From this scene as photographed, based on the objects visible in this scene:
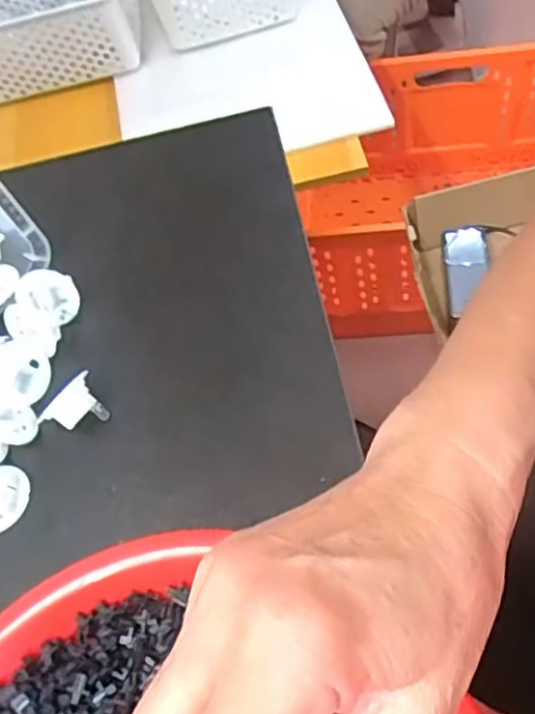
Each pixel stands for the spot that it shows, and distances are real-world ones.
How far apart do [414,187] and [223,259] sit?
1.131 m

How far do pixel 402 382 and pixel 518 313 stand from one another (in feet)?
3.264

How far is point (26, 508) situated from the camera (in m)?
0.336

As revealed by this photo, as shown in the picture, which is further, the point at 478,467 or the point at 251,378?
the point at 251,378

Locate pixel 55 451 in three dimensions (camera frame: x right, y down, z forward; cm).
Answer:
(-10.4, 4.6, 34.6)

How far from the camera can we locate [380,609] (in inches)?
6.33

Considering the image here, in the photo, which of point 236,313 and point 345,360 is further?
point 345,360

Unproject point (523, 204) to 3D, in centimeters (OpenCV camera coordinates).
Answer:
(31.5, -18.8, 79.0)

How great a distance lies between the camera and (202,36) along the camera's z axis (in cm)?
89.1

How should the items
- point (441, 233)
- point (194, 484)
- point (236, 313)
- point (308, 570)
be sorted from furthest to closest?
point (441, 233), point (236, 313), point (194, 484), point (308, 570)

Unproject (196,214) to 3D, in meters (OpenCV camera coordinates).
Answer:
(-0.044, -0.089, 0.418)

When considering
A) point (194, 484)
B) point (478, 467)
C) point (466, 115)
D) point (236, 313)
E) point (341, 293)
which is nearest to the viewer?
point (478, 467)

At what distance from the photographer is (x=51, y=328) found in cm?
37.5

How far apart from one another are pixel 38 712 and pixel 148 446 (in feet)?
0.384

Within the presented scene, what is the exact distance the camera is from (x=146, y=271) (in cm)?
40.4

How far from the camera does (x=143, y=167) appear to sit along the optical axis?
0.439 m

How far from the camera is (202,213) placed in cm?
41.8

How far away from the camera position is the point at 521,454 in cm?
20.1

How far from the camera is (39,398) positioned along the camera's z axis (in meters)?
0.363

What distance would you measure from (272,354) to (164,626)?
0.461 feet

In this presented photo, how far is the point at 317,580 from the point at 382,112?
2.363 feet

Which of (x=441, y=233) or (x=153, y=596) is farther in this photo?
(x=441, y=233)

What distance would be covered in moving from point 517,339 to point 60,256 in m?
0.283
